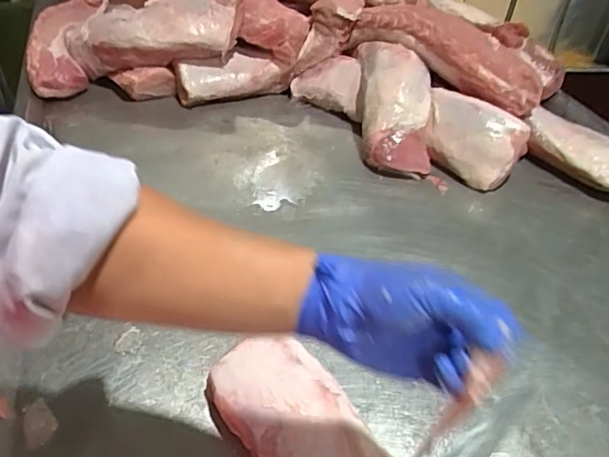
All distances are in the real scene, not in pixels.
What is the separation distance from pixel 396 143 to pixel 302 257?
1.950ft

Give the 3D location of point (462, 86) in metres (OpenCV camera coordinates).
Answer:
(0.313, -0.282, 0.989)

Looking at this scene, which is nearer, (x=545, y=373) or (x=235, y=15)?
(x=545, y=373)

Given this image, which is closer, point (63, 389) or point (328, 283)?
point (328, 283)

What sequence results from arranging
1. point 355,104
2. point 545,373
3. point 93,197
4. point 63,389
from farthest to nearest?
1. point 355,104
2. point 545,373
3. point 63,389
4. point 93,197

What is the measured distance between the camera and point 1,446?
488mm

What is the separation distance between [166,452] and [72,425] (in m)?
0.102

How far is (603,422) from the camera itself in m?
0.567

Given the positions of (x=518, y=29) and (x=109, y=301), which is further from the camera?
(x=518, y=29)

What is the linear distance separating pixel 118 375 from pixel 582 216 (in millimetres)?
757

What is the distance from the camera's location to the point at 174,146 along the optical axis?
0.907 meters

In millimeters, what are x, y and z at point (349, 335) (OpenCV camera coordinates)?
(29, 70, 327)

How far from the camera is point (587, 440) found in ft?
1.800

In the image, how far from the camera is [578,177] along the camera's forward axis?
0.907 meters

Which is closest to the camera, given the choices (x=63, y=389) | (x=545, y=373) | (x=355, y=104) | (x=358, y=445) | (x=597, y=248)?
(x=358, y=445)

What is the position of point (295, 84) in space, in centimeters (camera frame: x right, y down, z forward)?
(-1.9, -30.6, 106.4)

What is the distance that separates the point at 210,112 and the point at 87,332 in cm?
55.4

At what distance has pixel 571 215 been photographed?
2.756ft

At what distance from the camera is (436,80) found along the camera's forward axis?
102.1cm

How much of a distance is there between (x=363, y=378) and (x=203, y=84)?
690 millimetres

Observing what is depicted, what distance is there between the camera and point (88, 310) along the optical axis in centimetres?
33.5

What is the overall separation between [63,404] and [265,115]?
0.663 m

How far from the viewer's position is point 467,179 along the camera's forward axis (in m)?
0.884
